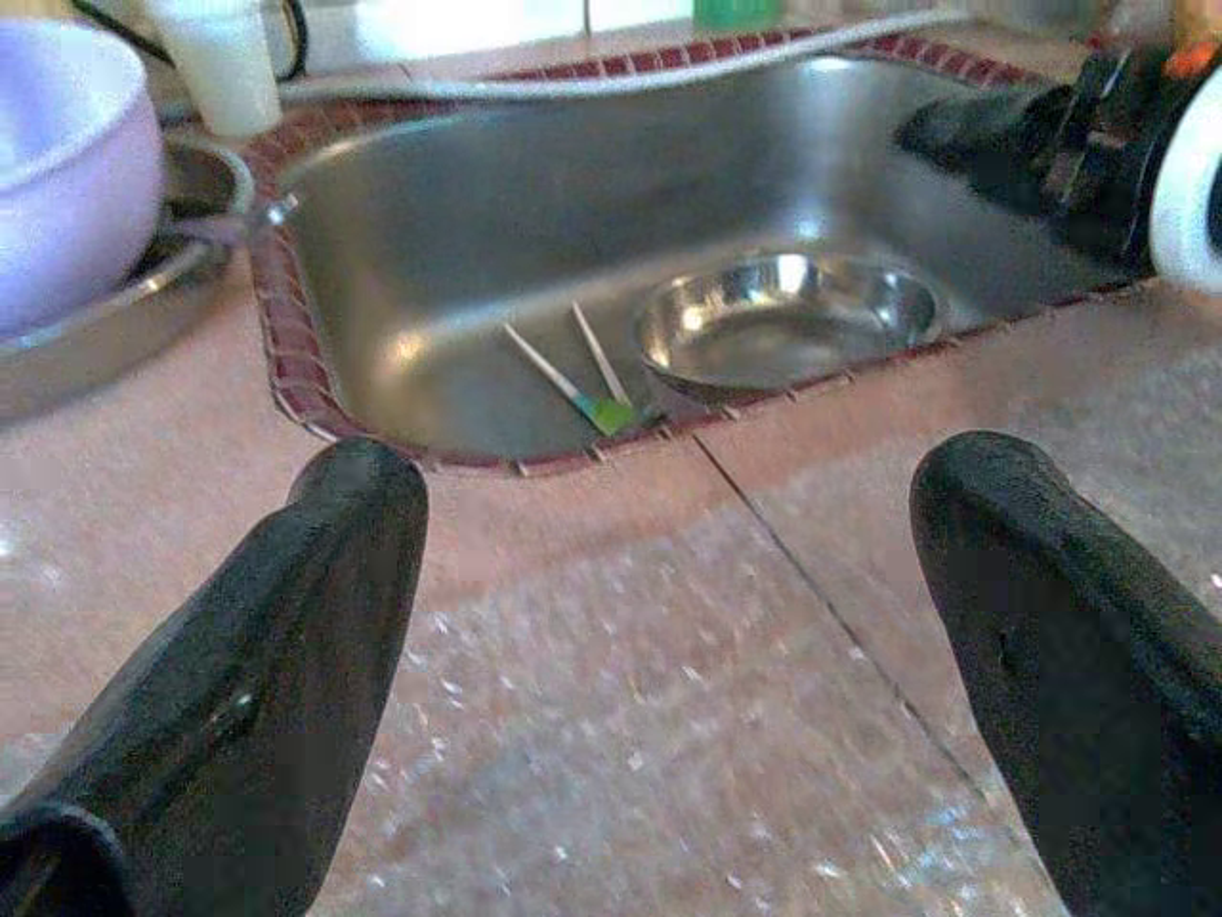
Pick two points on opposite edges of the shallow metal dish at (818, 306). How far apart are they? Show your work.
Physical size ≈ 16.5 cm
Opposite edges: (645, 359), (914, 277)
Apparent size = √((914 - 645)² + (359 - 277)²) = 281 px
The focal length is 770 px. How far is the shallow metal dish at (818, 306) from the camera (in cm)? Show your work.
Depth = focal length × physical size / apparent size = 770 × 16.5 / 281 = 45.2 cm
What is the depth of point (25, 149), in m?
0.269
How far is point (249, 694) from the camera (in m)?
0.060
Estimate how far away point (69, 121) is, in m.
0.268
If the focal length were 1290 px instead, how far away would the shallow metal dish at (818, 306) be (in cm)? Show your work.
Depth = focal length × physical size / apparent size = 1290 × 16.5 / 281 = 75.7 cm
